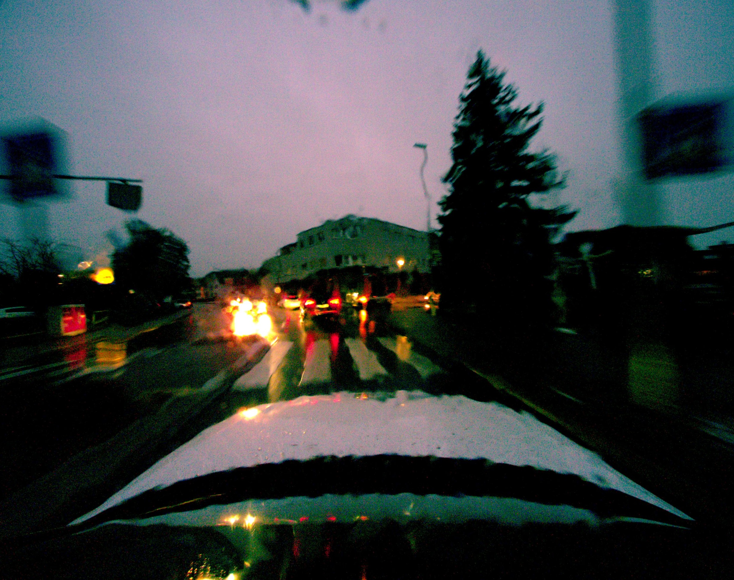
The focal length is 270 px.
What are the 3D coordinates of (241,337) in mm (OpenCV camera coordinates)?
(-4211, 1553, 8867)

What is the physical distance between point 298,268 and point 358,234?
1357cm

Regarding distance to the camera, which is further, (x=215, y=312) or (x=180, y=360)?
(x=215, y=312)

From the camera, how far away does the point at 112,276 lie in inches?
1387

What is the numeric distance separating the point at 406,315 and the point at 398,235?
27.7 metres

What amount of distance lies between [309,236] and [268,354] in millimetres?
34664

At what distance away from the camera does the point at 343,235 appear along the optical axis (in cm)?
3441

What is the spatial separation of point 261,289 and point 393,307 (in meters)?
37.8

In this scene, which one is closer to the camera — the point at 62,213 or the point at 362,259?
the point at 62,213

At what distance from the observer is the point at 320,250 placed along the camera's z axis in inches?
1456

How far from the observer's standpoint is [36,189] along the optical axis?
126 inches

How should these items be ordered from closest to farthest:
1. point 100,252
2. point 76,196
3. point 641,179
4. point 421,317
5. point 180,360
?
point 641,179
point 76,196
point 100,252
point 180,360
point 421,317

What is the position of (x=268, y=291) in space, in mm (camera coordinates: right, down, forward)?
(-23502, 742, 62384)

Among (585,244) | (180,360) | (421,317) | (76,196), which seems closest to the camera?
(76,196)

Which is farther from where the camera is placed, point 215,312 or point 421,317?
point 421,317

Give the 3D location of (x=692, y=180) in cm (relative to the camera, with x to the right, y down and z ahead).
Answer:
(355, -118, 304)

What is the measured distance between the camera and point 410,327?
1018 cm

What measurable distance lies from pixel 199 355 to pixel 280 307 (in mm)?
19654

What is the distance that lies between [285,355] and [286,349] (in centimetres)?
75

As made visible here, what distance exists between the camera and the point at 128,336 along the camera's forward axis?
1278cm

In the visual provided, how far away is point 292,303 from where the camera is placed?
26290 millimetres

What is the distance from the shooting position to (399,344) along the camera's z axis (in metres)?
7.81

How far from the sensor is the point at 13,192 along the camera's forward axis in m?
3.22
